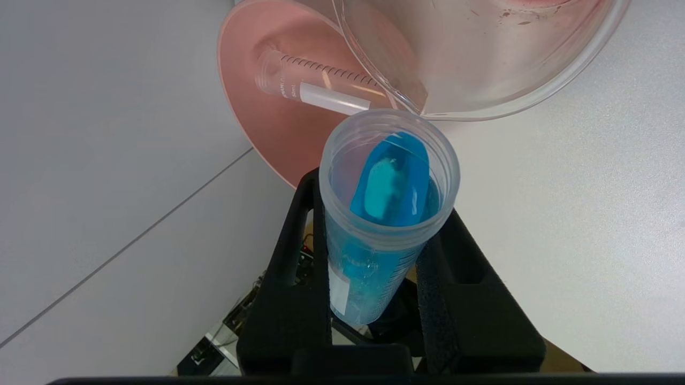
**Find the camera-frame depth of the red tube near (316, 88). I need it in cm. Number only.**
22.9

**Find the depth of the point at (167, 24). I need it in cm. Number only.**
26.0

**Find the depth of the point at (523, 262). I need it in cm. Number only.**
29.2

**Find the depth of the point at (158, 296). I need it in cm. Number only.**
43.7

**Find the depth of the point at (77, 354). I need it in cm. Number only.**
36.6

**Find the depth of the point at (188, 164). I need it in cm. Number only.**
36.1

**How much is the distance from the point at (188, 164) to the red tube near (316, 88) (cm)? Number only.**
19.9

